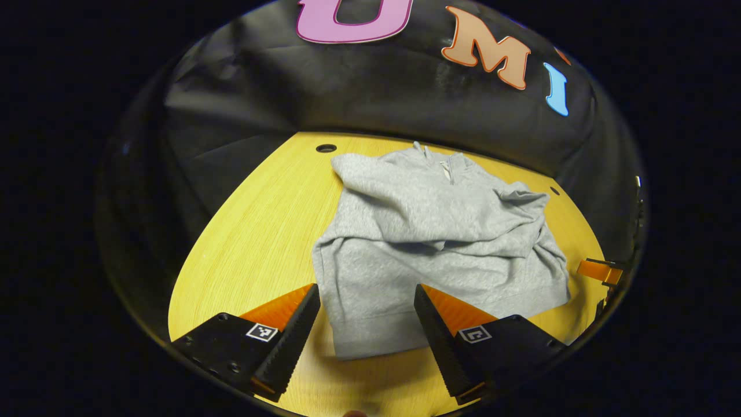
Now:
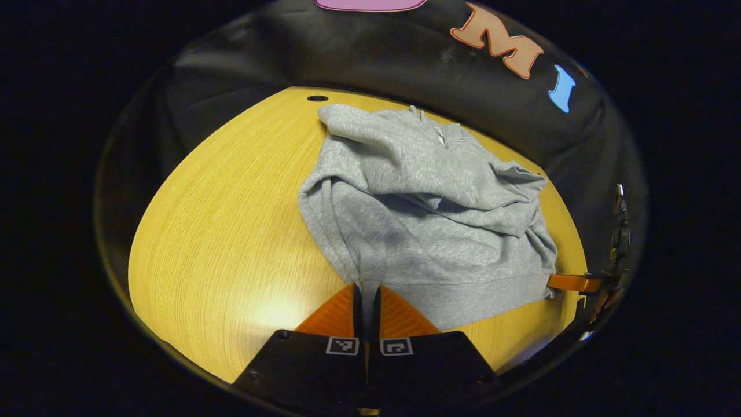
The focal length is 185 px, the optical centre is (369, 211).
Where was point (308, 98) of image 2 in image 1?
[318, 149]
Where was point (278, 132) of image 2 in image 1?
[299, 187]
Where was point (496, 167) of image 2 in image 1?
[501, 192]
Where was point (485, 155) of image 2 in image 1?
[490, 181]
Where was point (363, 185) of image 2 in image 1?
[378, 235]
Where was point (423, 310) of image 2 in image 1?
hidden
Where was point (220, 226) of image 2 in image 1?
[262, 275]
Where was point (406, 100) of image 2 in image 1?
[410, 136]
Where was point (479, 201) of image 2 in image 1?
[482, 234]
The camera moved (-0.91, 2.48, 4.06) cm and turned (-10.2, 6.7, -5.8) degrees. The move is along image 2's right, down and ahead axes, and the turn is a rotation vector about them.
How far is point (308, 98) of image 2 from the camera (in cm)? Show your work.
In image 1: (318, 149)
Lens distortion: too large to triangulate
Estimated depth ≈ 35.6 cm
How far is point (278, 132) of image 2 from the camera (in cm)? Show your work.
In image 1: (299, 187)
Lens distortion: too large to triangulate
Estimated depth ≈ 24.9 cm
